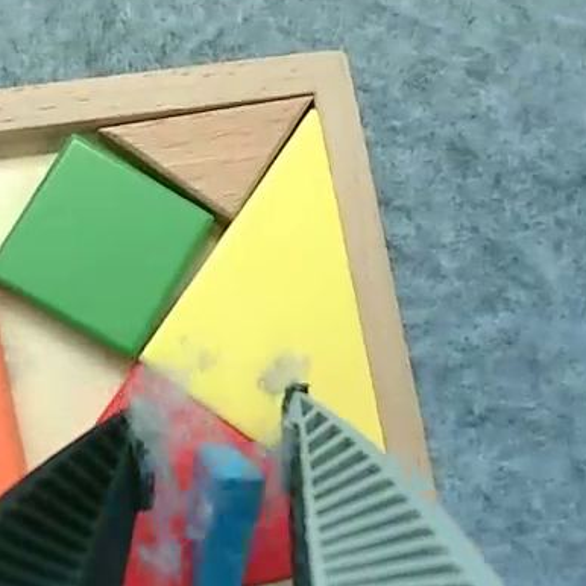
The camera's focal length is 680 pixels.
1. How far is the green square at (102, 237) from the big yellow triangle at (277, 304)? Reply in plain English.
Roughly 3.9 centimeters.
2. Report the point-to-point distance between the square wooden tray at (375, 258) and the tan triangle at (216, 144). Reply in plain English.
About 4.3 centimeters.
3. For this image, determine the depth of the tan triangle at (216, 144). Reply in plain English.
Approximately 14.9 centimeters.
